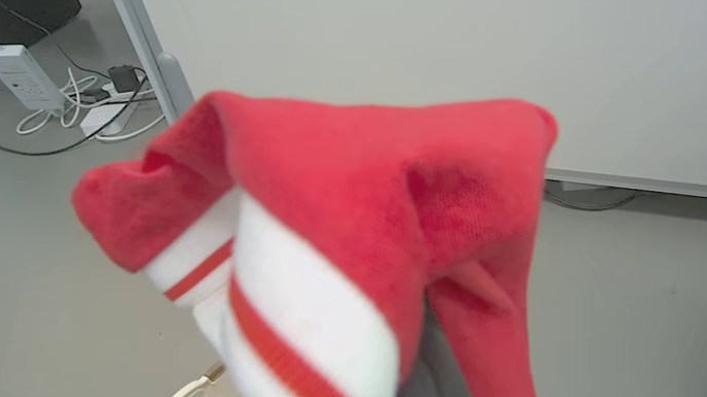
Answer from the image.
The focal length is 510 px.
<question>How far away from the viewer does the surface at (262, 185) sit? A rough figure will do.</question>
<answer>7 centimeters from the camera.</answer>
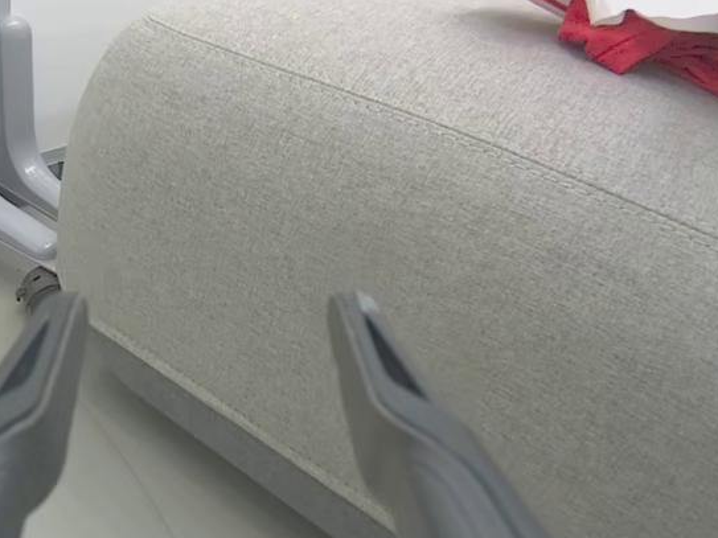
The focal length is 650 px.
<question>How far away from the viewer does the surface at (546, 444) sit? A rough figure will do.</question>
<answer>32 centimeters from the camera.</answer>
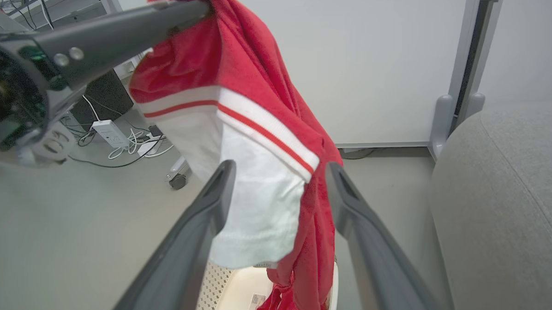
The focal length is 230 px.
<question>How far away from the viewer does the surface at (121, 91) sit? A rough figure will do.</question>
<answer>192 centimeters from the camera.</answer>
